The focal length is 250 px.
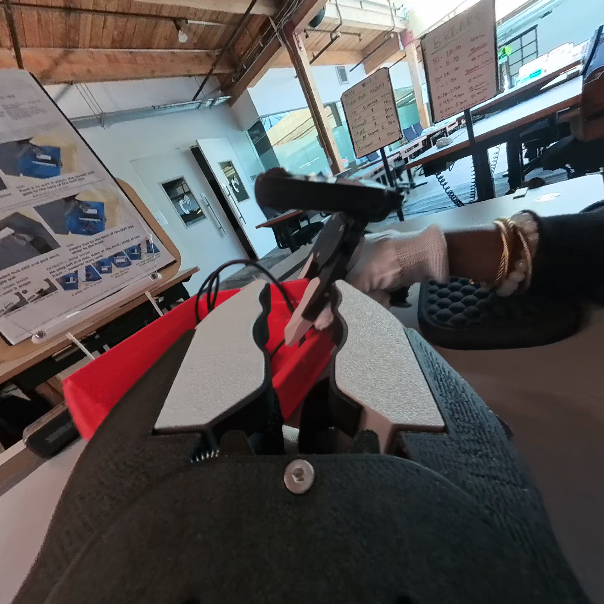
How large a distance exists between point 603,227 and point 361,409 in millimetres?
262

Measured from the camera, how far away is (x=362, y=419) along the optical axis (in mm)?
67

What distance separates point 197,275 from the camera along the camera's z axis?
4778 mm

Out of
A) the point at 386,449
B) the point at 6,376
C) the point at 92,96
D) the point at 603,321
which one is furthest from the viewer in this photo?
the point at 92,96

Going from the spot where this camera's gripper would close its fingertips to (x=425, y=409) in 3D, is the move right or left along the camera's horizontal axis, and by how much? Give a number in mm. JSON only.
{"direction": "right", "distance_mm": 33}

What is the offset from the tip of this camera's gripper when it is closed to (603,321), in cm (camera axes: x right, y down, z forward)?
(23.8, 2.5, 5.6)

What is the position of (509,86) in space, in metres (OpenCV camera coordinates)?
(3.216, -3.342, 3.934)

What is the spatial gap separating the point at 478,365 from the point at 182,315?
0.411m

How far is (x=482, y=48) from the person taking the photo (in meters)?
1.003

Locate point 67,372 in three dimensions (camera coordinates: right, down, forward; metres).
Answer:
(-1.925, 0.580, 2.080)

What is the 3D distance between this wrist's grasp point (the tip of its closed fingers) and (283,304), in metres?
0.172

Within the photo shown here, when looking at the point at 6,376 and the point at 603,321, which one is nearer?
the point at 603,321

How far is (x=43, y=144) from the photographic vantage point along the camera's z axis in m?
0.465

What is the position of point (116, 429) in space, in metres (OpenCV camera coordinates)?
(-0.045, 0.031, 0.061)

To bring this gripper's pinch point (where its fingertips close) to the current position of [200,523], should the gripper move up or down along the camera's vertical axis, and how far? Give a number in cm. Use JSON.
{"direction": "down", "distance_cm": 4.8}

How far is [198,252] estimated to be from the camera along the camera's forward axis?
4.796 m

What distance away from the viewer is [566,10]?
12.710 ft

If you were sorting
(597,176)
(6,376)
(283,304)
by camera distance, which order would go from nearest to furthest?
(283,304) → (597,176) → (6,376)

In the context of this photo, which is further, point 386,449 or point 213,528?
point 386,449

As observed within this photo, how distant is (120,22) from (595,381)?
5062 millimetres

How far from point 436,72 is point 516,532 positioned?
156.3 centimetres

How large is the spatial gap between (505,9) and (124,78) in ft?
19.849

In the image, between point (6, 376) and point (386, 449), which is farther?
point (6, 376)

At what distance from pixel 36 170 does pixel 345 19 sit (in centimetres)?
632.8

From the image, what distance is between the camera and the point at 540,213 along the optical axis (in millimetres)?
402

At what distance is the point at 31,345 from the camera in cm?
40.9

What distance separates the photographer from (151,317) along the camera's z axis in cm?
163.4
